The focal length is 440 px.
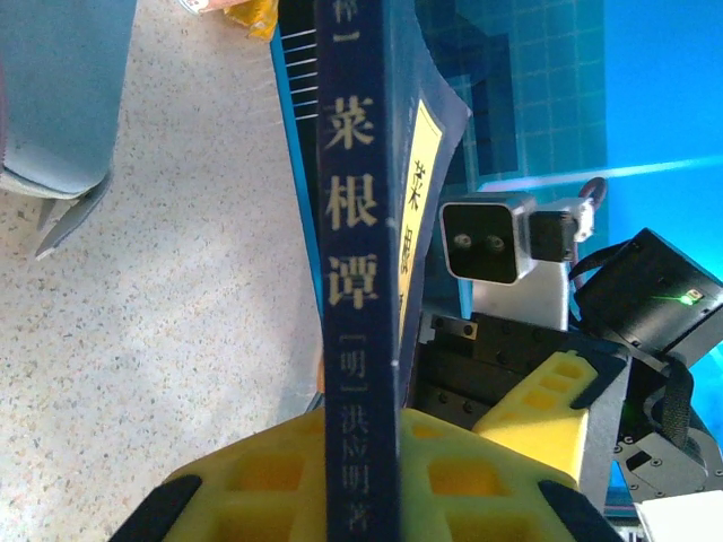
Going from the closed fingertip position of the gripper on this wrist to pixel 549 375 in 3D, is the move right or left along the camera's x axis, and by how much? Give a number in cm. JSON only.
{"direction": "right", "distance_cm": 6.9}

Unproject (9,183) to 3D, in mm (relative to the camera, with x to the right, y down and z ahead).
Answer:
(-163, -40, 201)

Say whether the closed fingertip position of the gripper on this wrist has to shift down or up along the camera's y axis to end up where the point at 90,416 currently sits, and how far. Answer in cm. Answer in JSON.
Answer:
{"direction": "down", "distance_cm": 4.9}

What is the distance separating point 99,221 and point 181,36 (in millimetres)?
197

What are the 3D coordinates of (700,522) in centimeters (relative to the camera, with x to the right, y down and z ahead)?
(22.3, 16.6, 28.7)

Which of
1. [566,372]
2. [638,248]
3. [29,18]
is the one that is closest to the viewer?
[566,372]

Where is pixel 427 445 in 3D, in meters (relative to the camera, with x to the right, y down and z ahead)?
(0.011, 0.029, 0.072)

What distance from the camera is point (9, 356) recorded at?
20.9 cm

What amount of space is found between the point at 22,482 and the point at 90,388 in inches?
2.13

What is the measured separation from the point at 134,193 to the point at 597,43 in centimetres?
55.6

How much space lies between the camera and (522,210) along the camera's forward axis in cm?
20.0

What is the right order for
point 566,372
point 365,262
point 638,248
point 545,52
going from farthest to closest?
point 545,52, point 638,248, point 566,372, point 365,262

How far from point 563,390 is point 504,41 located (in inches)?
21.30

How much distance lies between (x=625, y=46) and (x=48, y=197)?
0.621 meters

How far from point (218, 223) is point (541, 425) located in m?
0.335

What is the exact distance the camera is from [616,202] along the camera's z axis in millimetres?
575

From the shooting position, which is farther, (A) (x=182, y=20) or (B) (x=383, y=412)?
(A) (x=182, y=20)

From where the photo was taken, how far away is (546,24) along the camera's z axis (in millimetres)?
546

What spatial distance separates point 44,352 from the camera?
226mm

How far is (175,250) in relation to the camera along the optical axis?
338mm

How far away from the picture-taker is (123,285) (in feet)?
0.927

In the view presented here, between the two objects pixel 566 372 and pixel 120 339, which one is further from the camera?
pixel 120 339

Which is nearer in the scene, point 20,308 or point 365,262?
point 365,262

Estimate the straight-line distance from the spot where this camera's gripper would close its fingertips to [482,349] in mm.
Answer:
142

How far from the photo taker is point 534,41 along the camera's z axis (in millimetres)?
553

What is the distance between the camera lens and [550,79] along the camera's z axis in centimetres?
56.0

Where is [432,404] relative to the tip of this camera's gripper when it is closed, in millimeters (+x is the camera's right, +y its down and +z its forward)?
(37, 38, 144)
